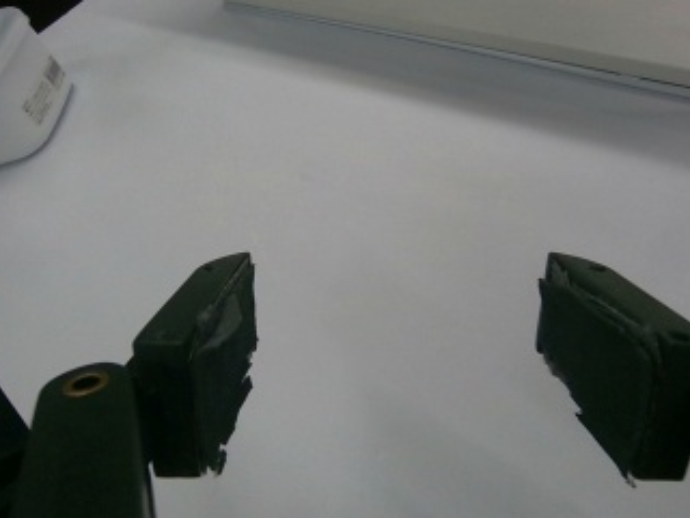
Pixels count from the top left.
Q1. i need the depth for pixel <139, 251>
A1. about 27.3 centimeters

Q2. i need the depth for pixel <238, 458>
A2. about 19.2 centimeters

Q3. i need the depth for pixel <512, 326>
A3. about 19.0 centimeters

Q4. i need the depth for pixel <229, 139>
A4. about 30.6 centimeters

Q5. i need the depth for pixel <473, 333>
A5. about 19.3 centimeters

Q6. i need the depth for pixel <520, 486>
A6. about 16.0 centimeters

